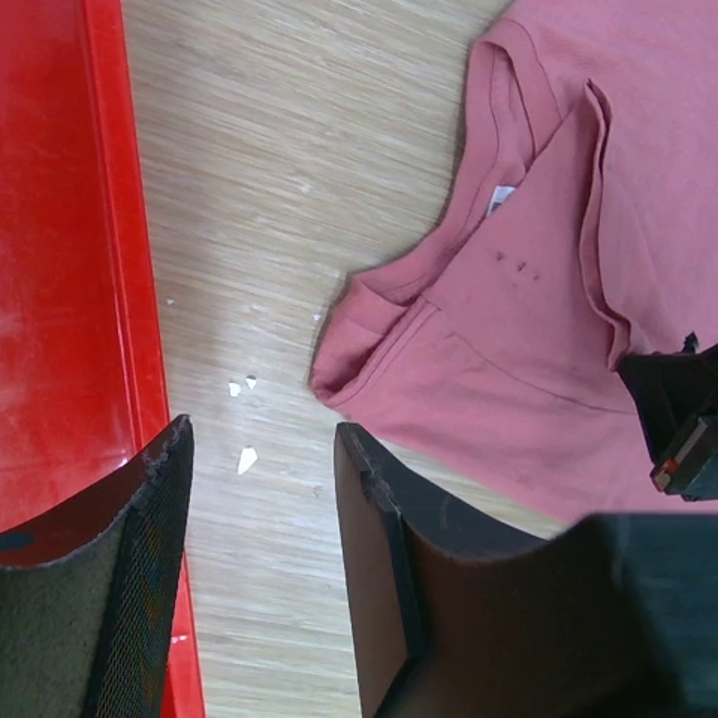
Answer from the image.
Operator: If the wrist turned the camera toward the white label at pixel [500, 193], would it be turning left or right?
Robot: Right
Operator: Suppose the image were accidentally flipped top-to-bottom. On which side of centre would the pink cloth at pixel [474, 350] then be, left or right?
Robot: Right
